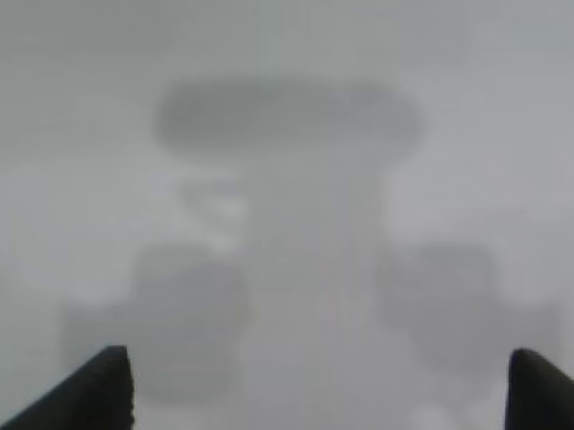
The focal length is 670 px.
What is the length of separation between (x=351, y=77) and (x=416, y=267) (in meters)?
0.08

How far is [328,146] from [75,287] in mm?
108

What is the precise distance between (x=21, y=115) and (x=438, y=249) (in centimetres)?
16.3

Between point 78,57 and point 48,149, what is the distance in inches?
1.41

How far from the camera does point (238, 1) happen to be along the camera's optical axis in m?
0.25

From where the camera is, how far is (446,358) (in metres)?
0.25

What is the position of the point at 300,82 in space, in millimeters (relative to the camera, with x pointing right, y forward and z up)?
(5, 252, 50)

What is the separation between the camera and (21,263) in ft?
0.84

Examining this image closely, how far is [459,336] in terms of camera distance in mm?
249

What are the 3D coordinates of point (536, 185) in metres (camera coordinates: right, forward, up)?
(0.094, 0.248, 0.011)

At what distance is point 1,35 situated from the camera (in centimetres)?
25.6

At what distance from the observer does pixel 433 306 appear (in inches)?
9.83

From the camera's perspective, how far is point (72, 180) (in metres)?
0.26

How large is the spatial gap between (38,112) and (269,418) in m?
0.14

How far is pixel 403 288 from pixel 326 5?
4.34 inches

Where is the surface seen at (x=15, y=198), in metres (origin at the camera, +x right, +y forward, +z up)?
(-0.101, 0.256, 0.006)

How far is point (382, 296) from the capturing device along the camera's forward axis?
0.25 metres

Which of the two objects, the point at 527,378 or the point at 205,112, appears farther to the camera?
the point at 205,112

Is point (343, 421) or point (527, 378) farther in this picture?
point (343, 421)

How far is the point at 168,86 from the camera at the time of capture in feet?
0.83
